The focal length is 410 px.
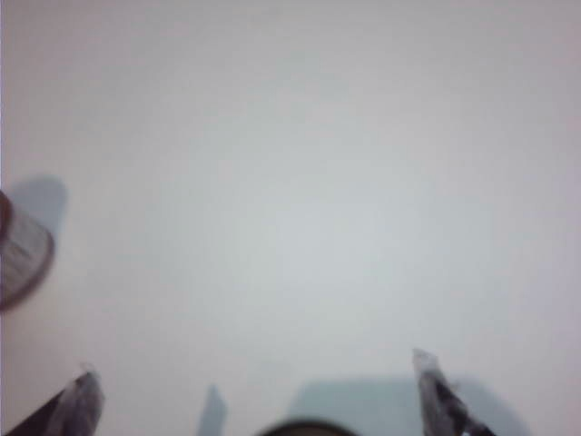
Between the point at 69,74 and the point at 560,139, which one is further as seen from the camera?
the point at 69,74

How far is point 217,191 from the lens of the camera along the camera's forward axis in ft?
0.725

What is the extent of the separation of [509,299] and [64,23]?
0.393 m

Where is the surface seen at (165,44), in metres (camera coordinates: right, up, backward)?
(-0.095, 0.125, -0.302)

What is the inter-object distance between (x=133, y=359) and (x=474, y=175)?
0.572ft

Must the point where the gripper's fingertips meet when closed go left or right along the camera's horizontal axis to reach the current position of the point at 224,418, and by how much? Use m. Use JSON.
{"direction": "left", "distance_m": 0.019}

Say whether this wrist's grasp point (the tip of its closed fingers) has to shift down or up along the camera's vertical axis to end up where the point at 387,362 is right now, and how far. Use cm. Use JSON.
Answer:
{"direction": "down", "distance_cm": 1.9}

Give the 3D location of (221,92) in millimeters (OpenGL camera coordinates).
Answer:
(-47, 79, -262)

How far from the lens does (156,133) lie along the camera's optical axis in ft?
0.835

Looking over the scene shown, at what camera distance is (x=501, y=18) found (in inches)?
9.47

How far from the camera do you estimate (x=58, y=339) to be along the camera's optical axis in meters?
0.195

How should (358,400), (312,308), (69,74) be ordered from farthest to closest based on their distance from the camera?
(69,74)
(312,308)
(358,400)

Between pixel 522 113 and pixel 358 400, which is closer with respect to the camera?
pixel 358 400

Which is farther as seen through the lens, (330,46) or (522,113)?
(330,46)

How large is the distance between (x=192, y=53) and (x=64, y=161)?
0.111m

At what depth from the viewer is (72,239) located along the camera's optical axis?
0.225 m

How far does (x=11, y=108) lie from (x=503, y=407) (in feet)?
1.160

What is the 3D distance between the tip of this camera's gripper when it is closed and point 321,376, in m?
0.073

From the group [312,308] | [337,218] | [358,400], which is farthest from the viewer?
[337,218]

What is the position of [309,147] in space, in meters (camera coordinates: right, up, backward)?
(0.007, 0.037, -0.223)

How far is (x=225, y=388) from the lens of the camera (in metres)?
0.167

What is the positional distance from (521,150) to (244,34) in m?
0.194

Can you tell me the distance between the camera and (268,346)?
172 mm

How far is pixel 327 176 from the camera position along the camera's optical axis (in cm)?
21.0

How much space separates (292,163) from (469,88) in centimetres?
10.2

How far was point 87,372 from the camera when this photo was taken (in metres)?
0.182

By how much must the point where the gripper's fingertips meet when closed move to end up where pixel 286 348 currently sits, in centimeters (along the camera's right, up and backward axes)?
(0.5, -1.7, -7.4)
